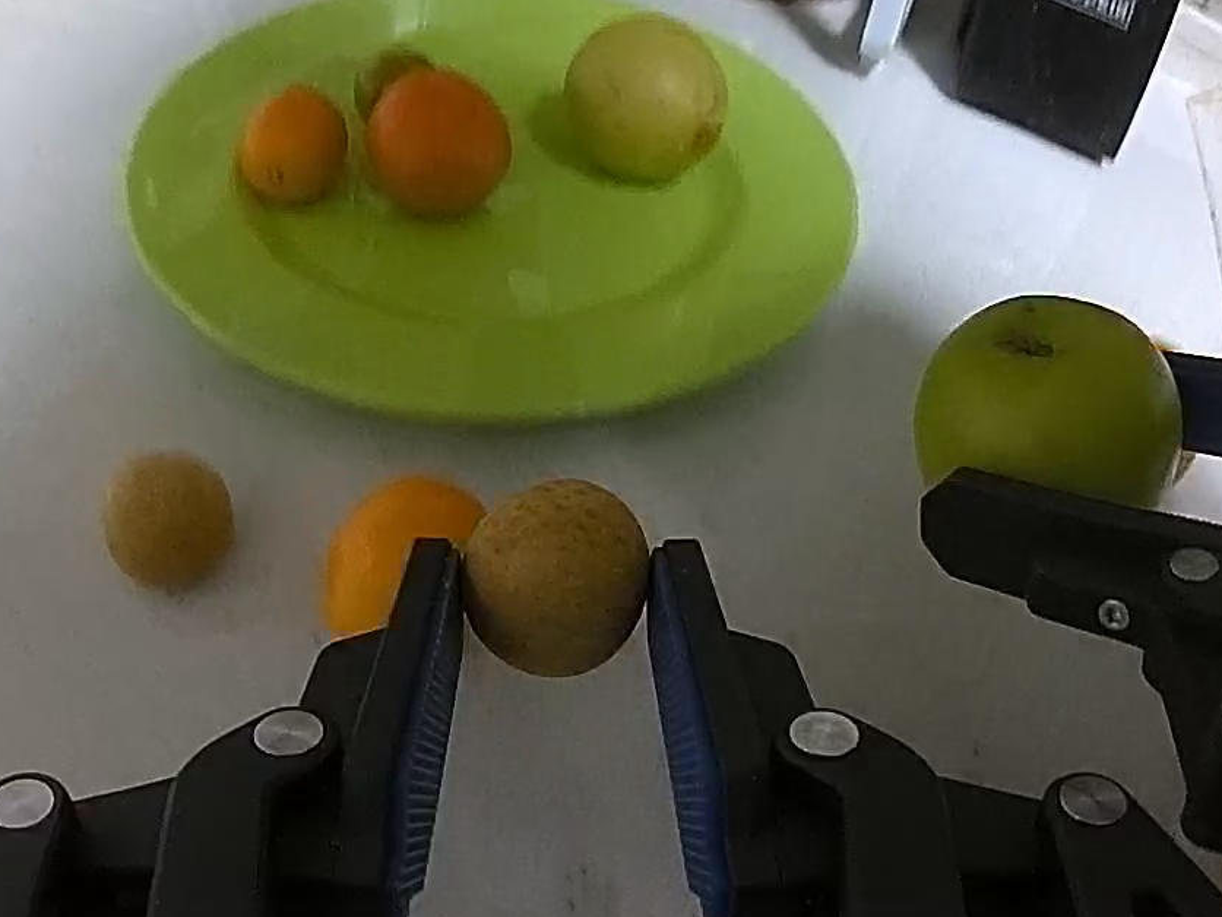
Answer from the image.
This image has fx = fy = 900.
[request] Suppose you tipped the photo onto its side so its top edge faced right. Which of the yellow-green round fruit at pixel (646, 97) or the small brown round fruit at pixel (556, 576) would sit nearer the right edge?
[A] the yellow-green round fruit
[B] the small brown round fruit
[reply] A
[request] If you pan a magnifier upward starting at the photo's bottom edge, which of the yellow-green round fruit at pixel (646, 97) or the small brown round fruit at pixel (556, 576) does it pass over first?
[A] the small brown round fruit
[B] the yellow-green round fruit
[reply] A
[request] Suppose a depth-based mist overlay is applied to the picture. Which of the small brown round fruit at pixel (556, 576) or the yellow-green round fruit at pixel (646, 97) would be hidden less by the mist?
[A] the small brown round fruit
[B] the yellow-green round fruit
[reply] A
